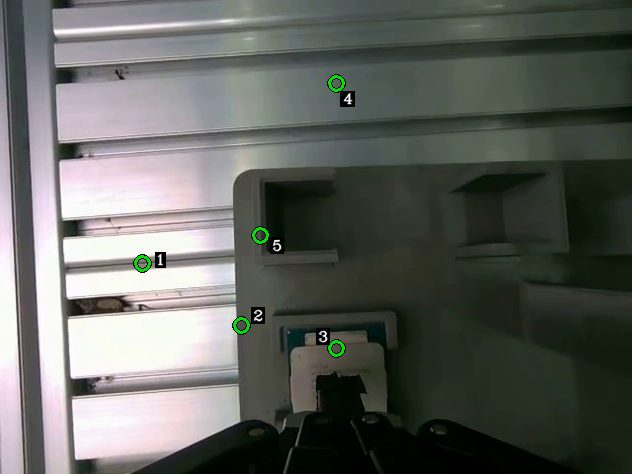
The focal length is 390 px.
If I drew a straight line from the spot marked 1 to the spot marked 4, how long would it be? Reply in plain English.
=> 136 millimetres
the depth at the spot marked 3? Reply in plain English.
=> That's 176 millimetres.
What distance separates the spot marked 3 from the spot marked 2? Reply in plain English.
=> About 48 millimetres.
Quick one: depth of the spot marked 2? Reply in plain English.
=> Approximately 190 millimetres.
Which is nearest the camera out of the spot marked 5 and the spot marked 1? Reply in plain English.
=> Pretty sure it's the spot marked 5.
